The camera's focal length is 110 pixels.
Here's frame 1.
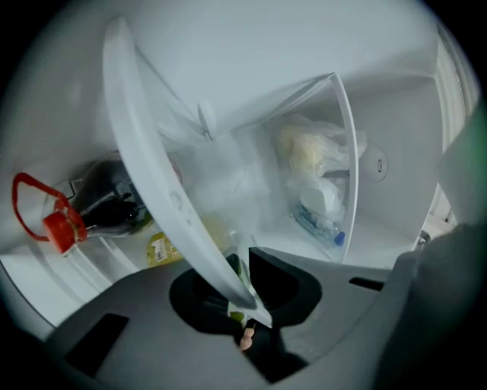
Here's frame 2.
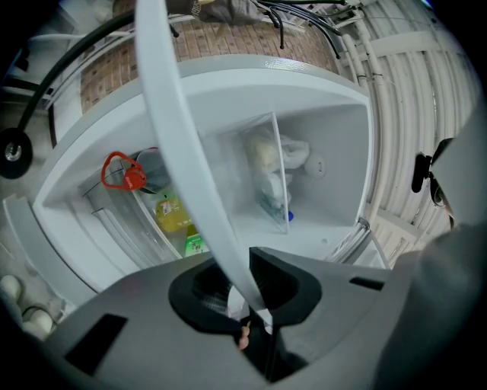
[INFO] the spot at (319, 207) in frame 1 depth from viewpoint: 0.267 metres
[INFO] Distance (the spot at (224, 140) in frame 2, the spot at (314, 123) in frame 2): 0.376 metres
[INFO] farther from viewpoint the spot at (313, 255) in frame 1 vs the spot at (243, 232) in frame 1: the spot at (243, 232) in frame 1
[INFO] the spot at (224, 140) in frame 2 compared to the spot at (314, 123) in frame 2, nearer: the spot at (314, 123) in frame 2
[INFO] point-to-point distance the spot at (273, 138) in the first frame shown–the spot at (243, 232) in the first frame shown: 0.368 metres
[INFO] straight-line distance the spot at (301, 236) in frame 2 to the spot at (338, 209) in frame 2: 0.190 metres
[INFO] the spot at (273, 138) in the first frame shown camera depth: 0.355 metres
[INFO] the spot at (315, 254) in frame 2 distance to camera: 0.299 metres
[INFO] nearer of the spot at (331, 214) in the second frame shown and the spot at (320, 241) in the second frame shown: the spot at (320, 241) in the second frame shown
